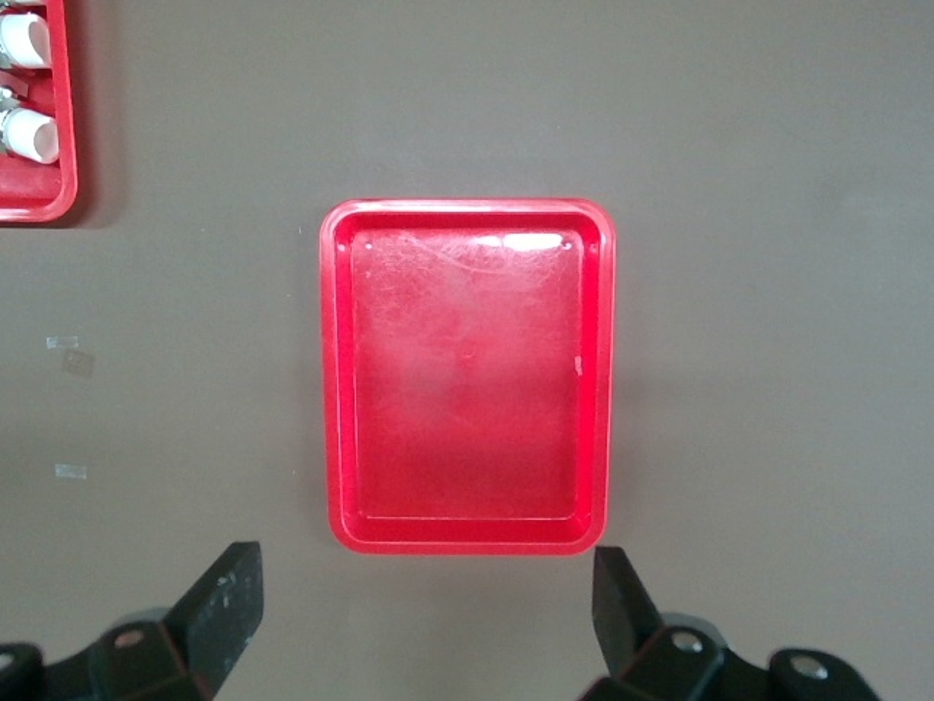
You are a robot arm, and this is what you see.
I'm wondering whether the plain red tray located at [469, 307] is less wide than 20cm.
no
